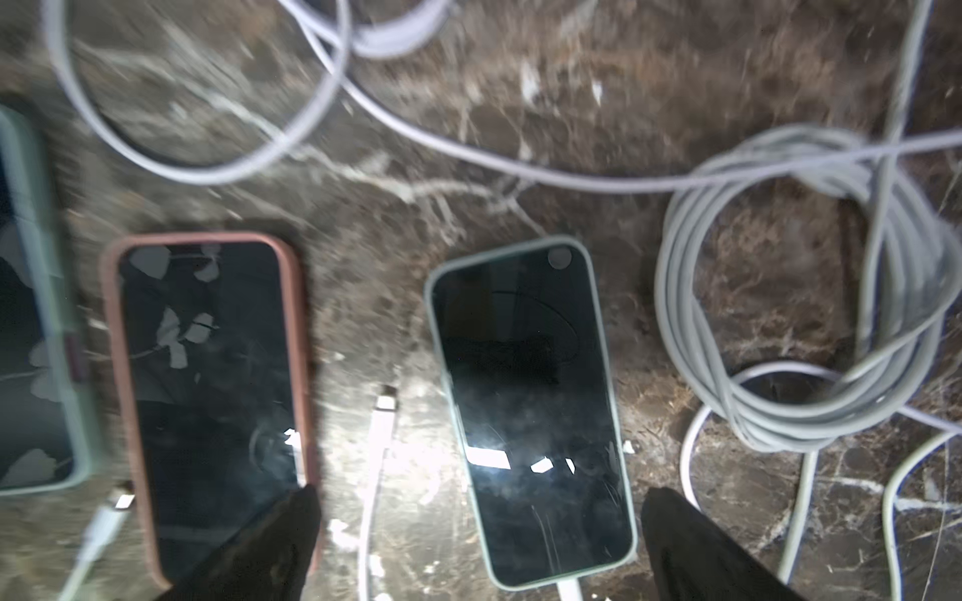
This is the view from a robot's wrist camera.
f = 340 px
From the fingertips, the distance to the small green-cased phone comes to six centimetres.
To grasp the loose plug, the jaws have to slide left.
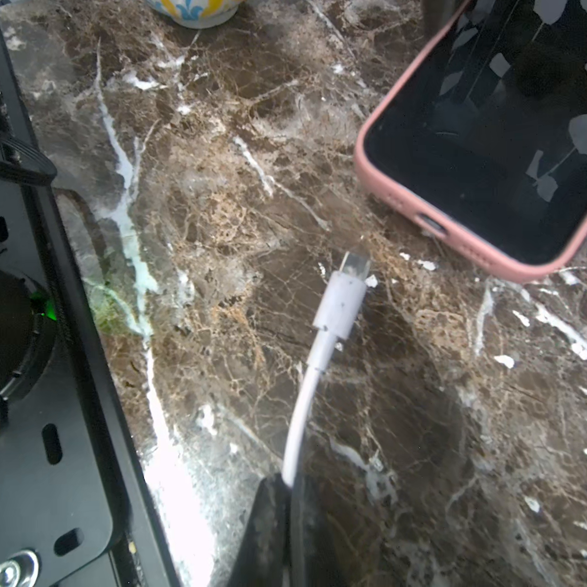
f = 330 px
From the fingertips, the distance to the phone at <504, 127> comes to twelve centimetres.
